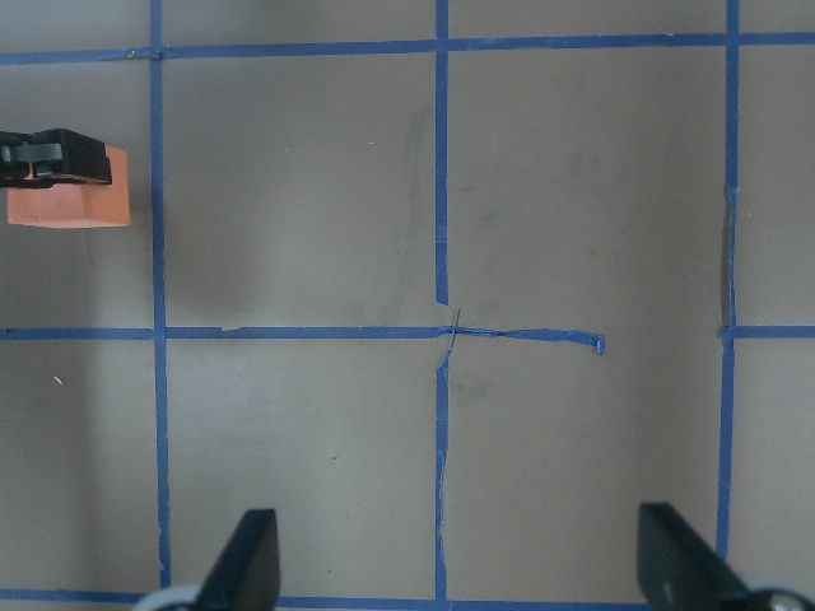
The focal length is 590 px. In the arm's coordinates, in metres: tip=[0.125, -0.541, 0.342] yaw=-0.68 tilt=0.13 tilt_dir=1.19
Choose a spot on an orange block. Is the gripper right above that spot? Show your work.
Orange block: at (64, 206)
Going straight down, the gripper lands at: (444, 381)
Error right in the image ≈ -0.283 m
Error up in the image ≈ 0.144 m
Image right, in the arm's axes = (cos(yaw), sin(yaw)) = (cos(-0.68), sin(-0.68)) = (0.778, -0.629)
Image up, in the arm's axes = (-sin(yaw), cos(yaw)) = (0.629, 0.778)
Move = error right × image right + error up × image up = -0.283 × (0.778, -0.629) + 0.144 × (0.629, 0.778) = (-0.130, 0.290) m
New position = tip + move = (0.125, -0.541) + (-0.130, 0.290) = (-0.005, -0.251) m
Distance to move = √((-0.130)² + 0.290²) = 0.318 m
Lined up (within 0.02 m)? 0.318 ≥ 0.02, so no
